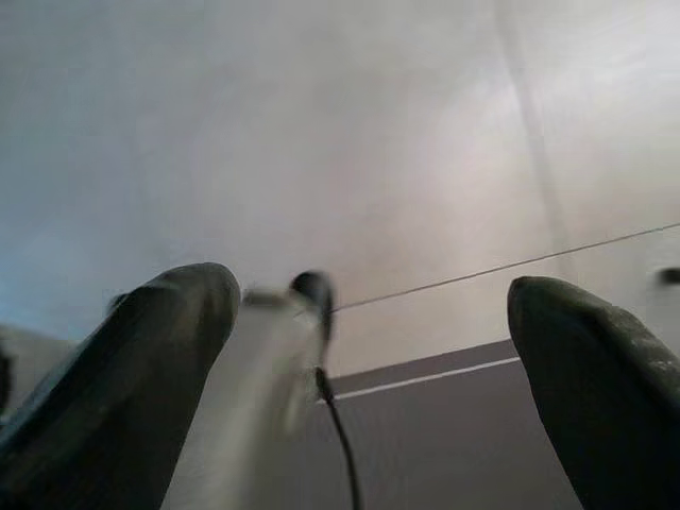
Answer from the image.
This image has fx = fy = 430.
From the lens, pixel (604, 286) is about 0.58 m away.
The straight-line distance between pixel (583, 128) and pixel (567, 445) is 0.61 m.
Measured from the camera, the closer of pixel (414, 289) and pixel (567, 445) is pixel (567, 445).
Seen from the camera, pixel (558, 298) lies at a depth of 0.08 m.
